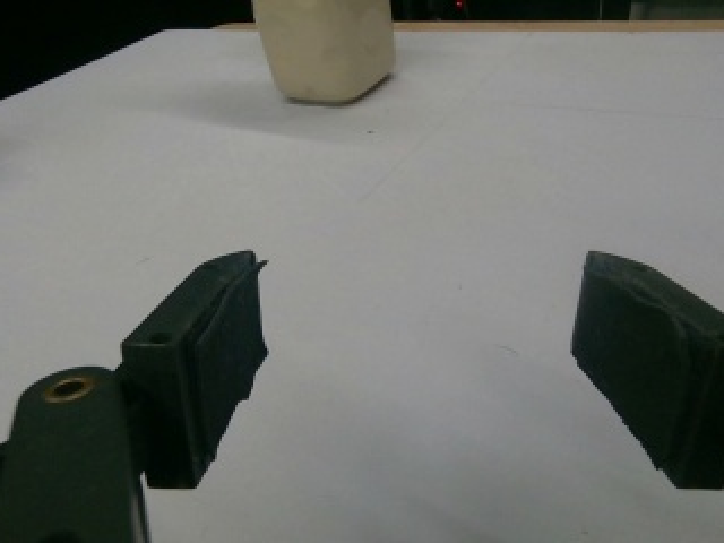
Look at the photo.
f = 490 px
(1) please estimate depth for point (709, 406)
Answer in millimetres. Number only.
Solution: 69
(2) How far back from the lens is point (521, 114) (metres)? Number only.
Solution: 0.308
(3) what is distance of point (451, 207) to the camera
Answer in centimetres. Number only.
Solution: 24.4
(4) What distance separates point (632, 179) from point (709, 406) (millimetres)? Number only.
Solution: 194
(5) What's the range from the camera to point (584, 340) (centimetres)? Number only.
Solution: 9.7
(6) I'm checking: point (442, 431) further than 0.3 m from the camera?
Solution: No
